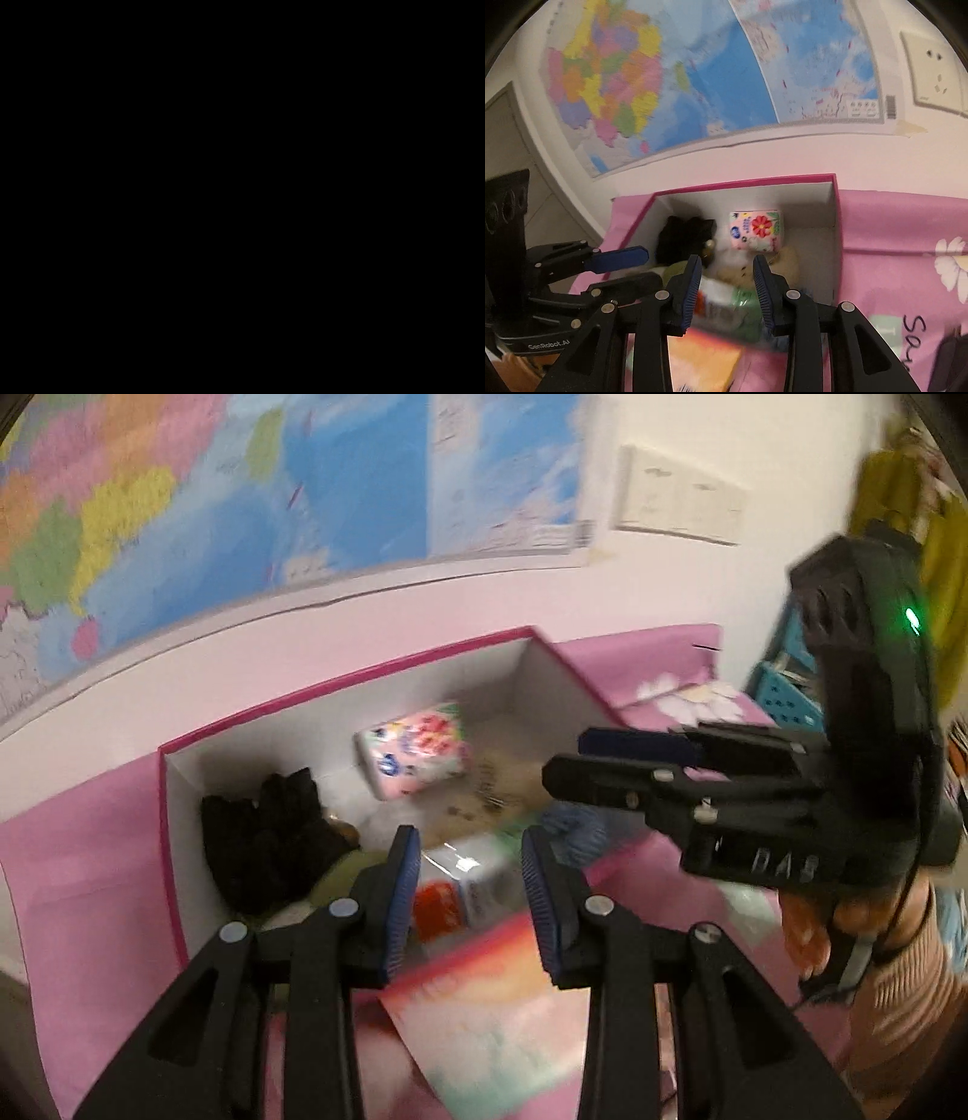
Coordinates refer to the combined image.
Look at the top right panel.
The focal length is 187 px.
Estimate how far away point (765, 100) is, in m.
0.19
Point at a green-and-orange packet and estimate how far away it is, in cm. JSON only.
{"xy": [727, 304], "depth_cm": 17.7}
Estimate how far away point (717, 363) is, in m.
0.13
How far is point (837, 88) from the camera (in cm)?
14.0
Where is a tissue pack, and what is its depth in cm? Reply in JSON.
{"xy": [756, 231], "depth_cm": 23.7}
